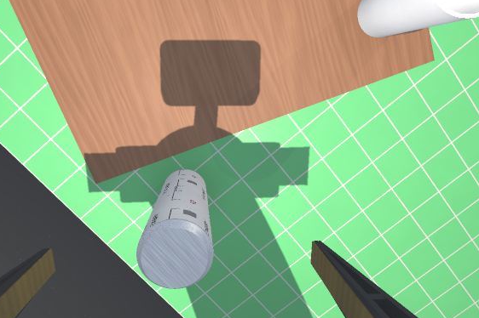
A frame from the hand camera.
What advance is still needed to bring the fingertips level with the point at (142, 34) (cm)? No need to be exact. 19
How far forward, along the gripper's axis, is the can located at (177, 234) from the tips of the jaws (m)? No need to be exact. 0.05
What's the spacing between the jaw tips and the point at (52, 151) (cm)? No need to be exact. 25
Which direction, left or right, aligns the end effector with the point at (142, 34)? left
